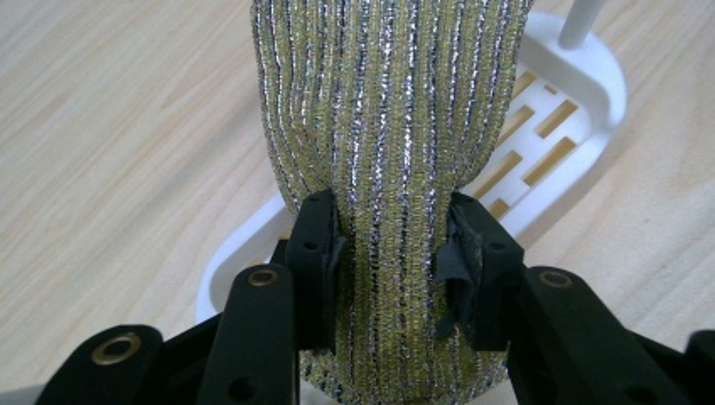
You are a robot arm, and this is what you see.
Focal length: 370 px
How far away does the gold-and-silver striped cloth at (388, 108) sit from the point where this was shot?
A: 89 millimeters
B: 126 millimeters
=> A: 89 millimeters
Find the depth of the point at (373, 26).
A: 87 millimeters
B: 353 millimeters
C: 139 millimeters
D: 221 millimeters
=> A: 87 millimeters
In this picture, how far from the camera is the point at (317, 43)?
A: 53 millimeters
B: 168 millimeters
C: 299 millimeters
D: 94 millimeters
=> D: 94 millimeters
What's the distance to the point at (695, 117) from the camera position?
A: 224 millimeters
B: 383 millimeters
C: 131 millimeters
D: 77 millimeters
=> C: 131 millimeters
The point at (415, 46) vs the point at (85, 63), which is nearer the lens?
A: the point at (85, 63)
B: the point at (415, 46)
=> B: the point at (415, 46)
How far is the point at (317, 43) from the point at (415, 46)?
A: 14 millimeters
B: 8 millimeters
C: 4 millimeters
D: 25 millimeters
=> D: 25 millimeters
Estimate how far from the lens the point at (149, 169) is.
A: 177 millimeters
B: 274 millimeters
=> A: 177 millimeters
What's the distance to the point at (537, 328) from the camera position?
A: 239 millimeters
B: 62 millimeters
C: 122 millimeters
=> B: 62 millimeters
